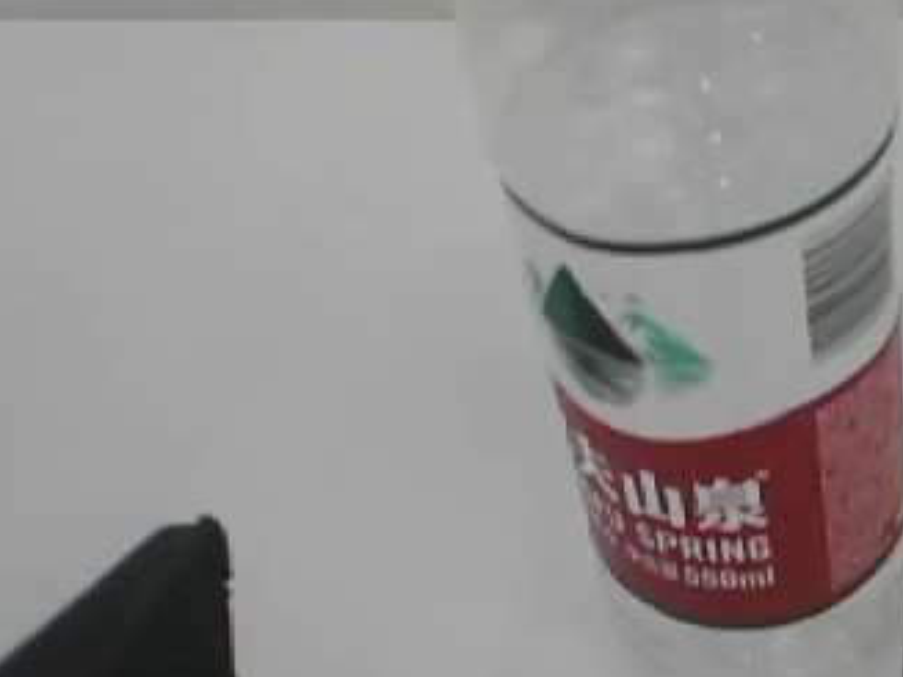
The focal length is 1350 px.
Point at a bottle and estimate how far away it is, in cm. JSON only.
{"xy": [680, 12], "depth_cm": 17.6}
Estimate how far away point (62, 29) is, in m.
0.536
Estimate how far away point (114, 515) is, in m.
0.337
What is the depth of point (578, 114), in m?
0.183
